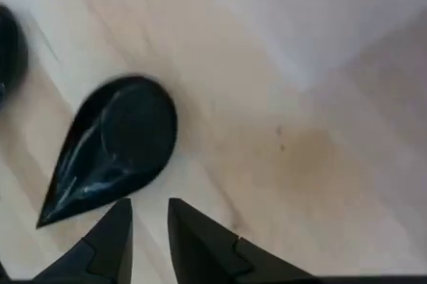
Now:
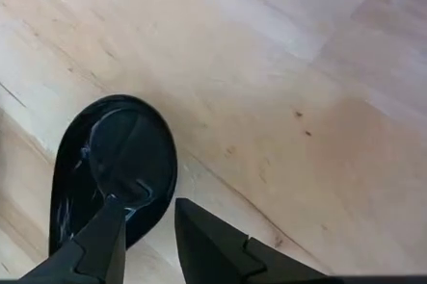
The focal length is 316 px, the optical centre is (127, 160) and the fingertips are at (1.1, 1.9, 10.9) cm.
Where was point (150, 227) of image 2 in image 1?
[136, 189]
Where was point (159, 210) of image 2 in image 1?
[149, 177]
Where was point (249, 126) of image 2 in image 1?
[238, 130]
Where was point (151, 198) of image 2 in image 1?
[145, 168]
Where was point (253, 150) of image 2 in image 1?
[236, 149]
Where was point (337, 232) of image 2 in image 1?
[281, 227]
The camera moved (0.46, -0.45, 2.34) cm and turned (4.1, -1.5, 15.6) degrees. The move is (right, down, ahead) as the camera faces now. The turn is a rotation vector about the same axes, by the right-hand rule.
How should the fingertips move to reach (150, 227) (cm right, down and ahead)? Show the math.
Match in image 1: (136, 189)
Lens distortion: small
Corrected for the turn = (136, 189) rotated by (-4.1, 1.5, -15.6) degrees = (155, 207)
Disparity in y = 207 - 227 = -20 px
Pixels from centre = 207 - 160 = 47 px
Depth = (focal length * move down - pixels from centre * move ahead) / disparity = (316 * (-0.45) - 47 * 2.34) / (-20) = (-142.2 - 109.98) / (-20) = -252.18 / (-20) = 12.6 cm
Right of the camera = (x - centre x) * depth / focal length = (150 - 127) * 12.6 / 316 = 0.9 cm
Down from the camera = (y - centre y) * depth / focal length = (227 - 160) * 12.6 / 316 = 2.7 cm
Offset = (right, down, depth) - fingertips = (0.9, 2.7, 12.6) - (1.1, 1.9, 10.9) = (-0.2, 0.8, 1.7) cm
Would closing now pinch that exact spot? maybe
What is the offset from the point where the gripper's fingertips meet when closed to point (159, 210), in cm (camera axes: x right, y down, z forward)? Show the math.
Match in image 1: (149, 177)
Lens distortion: small
Corrected for the turn = (149, 177) rotated by (-4.1, 1.5, -15.6) degrees = (164, 192)
Disparity in y = 192 - 210 = -18 px
Pixels from centre = 192 - 160 = 32 px
Depth = (focal length * move down - pixels from centre * move ahead) / disparity = (316 * (-0.45) - 32 * 2.34) / (-18) = (-142.2 - 74.88) / (-18) = -217.08 / (-18) = 12.1 cm
Right of the camera = (x - centre x) * depth / focal length = (159 - 127) * 12.1 / 316 = 1.2 cm
Down from the camera = (y - centre y) * depth / focal length = (210 - 160) * 12.1 / 316 = 1.9 cm
Offset = (right, down, depth) - fingertips = (1.2, 1.9, 12.1) - (1.1, 1.9, 10.9) = (0.1, 0.0, 1.2) cm
Would closing now pinch that exact spot? maybe
